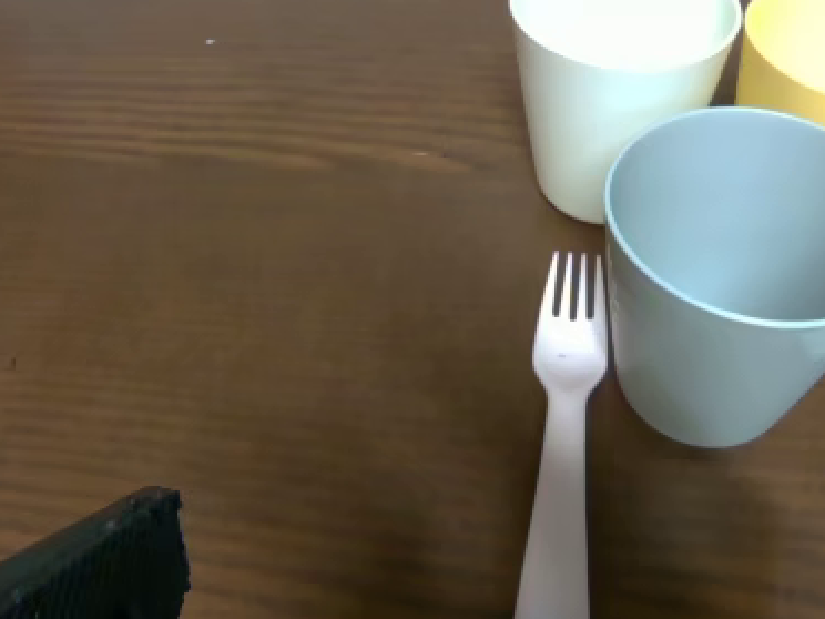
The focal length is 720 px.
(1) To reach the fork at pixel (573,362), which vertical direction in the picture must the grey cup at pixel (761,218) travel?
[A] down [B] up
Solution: [A] down
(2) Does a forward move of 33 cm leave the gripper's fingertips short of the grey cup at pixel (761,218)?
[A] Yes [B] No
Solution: [B] No
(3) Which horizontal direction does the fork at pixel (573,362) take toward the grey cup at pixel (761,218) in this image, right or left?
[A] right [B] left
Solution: [A] right
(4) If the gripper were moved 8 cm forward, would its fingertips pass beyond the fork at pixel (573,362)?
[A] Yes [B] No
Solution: [B] No
